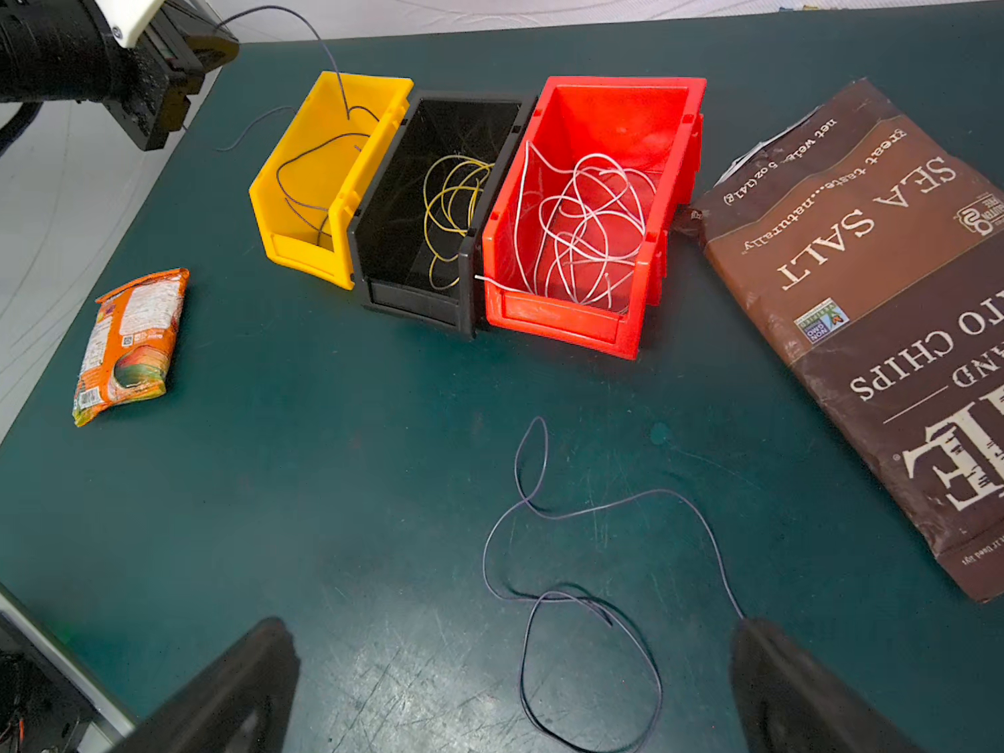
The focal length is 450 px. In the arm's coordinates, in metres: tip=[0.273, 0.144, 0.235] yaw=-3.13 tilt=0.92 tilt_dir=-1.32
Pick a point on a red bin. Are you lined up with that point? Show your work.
Red bin: at (558, 318)
Spot straight below the gripper: (611, 620)
Offset right in the image: about -0.019 m
Offset up in the image: about 0.192 m
Image right, in the arm's axes = (cos(yaw), sin(yaw)) = (cos(-3.13), sin(-3.13)) = (-1.000, -0.012)
Image up, in the arm's axes = (-sin(yaw), cos(yaw)) = (0.012, -1.000)
Move = offset right * image right + offset up * image up = -0.019 * (-1.000, -0.012) + 0.192 * (0.012, -1.000) = (0.021, -0.192) m
Goal = tip + move = (0.273, 0.144) + (0.021, -0.192) = (0.294, -0.048) m
Length of the move = sqrt(0.021^2 + (-0.192)^2) = 0.193 m
Lined up (within 0.02 m)? 0.193 >= 0.02, so no
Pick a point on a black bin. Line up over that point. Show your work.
Black bin: at (420, 305)
Spot straight below the gripper: (611, 620)
Offset right in the image: about -0.135 m
Offset up in the image: about 0.223 m
Image right, in the arm's axes = (cos(yaw), sin(yaw)) = (cos(-3.13), sin(-3.13)) = (-1.000, -0.012)
Image up, in the arm's axes = (-sin(yaw), cos(yaw)) = (0.012, -1.000)
Move = offset right * image right + offset up * image up = -0.135 * (-1.000, -0.012) + 0.223 * (0.012, -1.000) = (0.138, -0.221) m
Goal = tip + move = (0.273, 0.144) + (0.138, -0.221) = (0.411, -0.077) m
Length of the move = sqrt(0.138^2 + (-0.221)^2) = 0.261 m
Lined up to begin with (within 0.02 m)? 0.261 >= 0.02, so no
